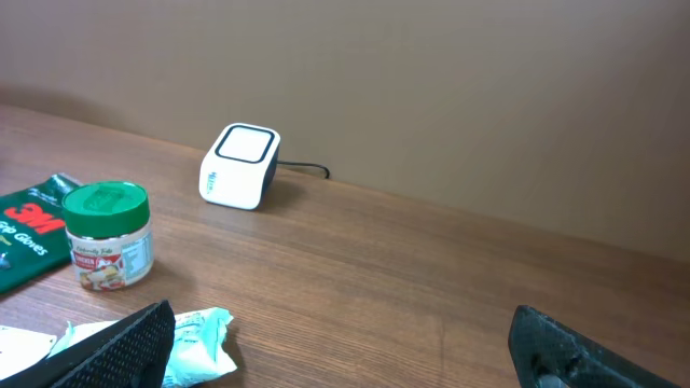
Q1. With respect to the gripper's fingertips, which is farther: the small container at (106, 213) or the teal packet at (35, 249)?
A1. the teal packet

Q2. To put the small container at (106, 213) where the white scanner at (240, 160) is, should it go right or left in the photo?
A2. right

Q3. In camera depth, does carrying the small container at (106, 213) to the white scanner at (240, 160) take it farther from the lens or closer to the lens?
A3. farther

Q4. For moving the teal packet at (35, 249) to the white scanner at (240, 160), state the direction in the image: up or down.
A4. up

